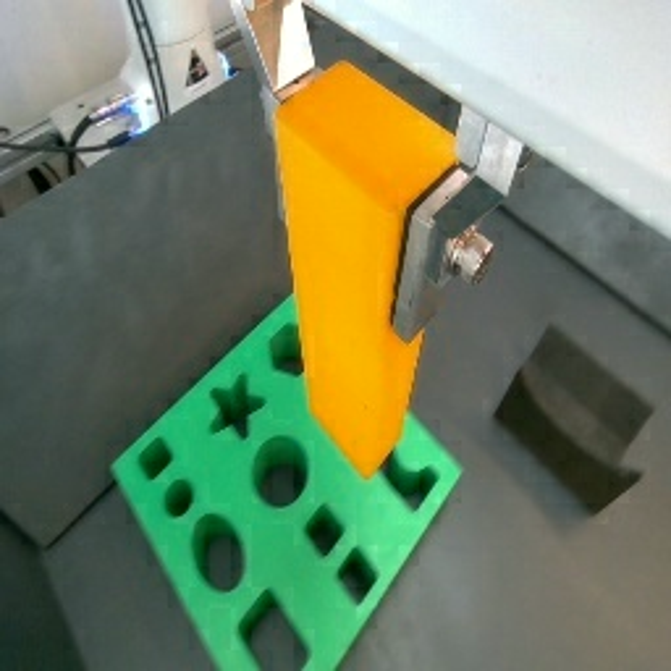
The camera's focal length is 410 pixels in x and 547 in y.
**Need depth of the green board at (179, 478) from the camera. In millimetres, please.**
370 mm.

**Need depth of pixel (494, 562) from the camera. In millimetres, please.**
386 mm.

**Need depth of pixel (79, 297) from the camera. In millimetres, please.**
385 mm.

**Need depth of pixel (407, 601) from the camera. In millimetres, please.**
371 mm.

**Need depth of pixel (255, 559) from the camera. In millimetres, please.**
338 mm.

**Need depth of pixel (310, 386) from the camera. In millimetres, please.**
230 mm.

